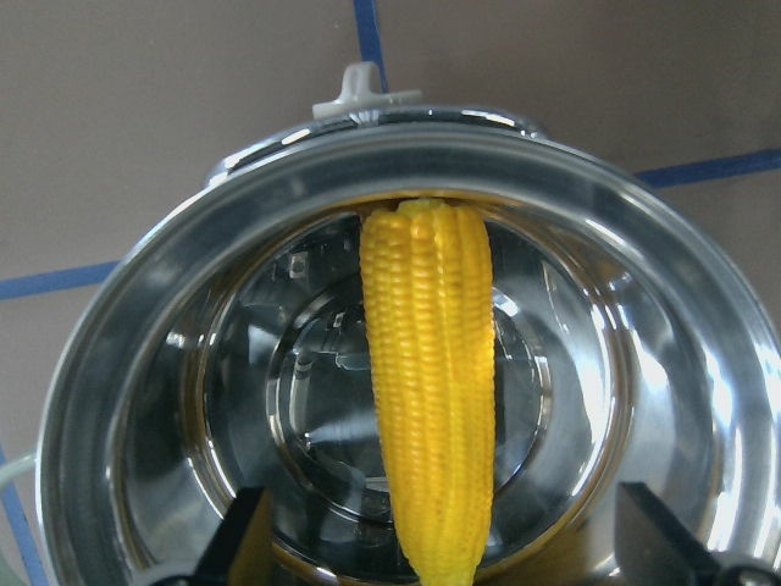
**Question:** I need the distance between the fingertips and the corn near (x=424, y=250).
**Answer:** The gap is 82 mm.

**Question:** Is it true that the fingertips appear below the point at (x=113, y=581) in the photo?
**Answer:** No.

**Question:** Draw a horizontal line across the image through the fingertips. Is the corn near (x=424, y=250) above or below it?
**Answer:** The corn near (x=424, y=250) appears above the fingertips in the image.

